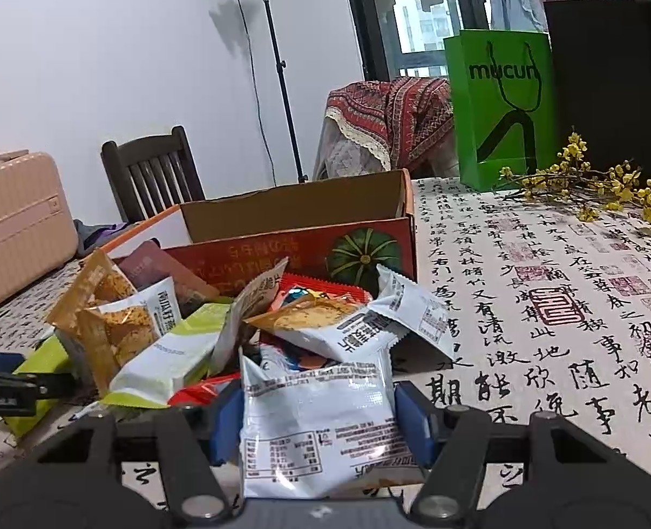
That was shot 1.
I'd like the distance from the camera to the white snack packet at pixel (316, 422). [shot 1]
About 11.6 cm
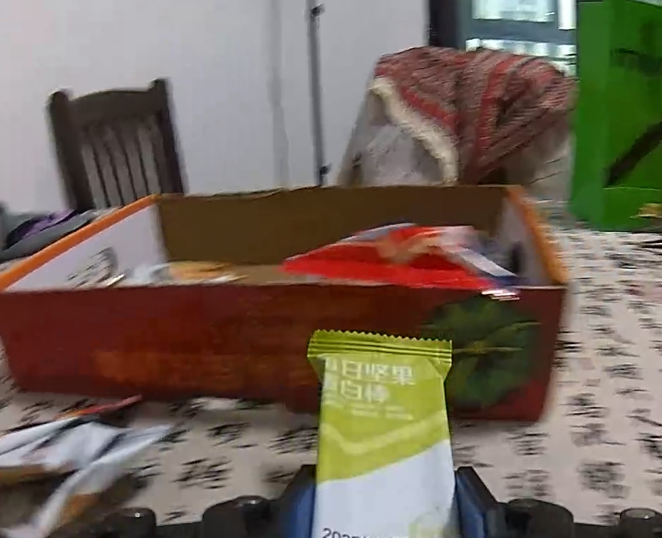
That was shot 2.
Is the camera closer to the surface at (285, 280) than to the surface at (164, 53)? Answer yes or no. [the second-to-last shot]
Yes
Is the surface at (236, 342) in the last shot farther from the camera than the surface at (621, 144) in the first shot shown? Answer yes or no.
No
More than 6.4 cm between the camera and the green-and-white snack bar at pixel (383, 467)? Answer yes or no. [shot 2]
Yes
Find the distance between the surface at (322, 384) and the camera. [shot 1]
About 12.5 cm
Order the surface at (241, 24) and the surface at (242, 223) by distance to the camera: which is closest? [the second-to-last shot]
The surface at (242, 223)
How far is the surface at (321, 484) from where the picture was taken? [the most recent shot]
About 12.4 cm
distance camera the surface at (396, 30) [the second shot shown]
About 181.0 cm
